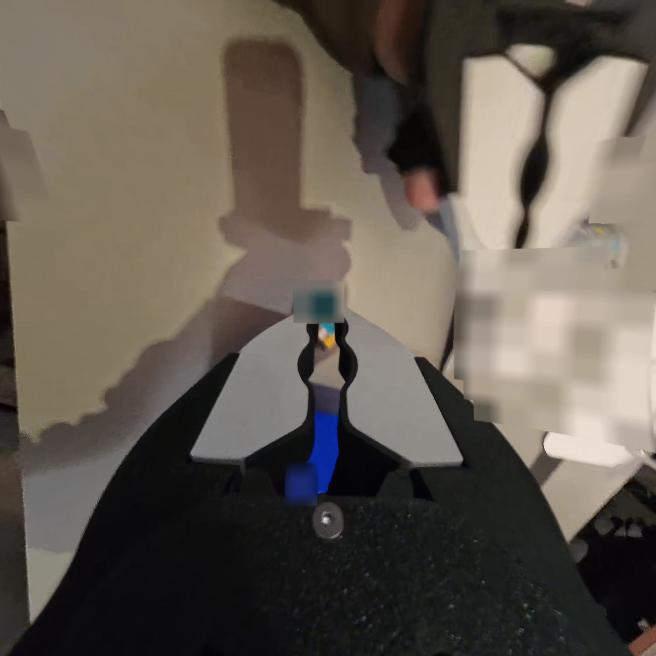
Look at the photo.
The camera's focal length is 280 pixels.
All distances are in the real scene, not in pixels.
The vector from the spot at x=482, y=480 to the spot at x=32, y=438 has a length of 362 mm.
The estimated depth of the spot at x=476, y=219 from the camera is 111 mm.
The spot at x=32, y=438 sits 249 mm from the camera.
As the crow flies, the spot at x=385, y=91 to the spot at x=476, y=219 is 144 mm.
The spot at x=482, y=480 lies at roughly 61 mm from the camera.
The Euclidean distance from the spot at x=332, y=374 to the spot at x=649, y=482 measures 2596 mm.
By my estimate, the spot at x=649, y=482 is 1694 mm from the camera.
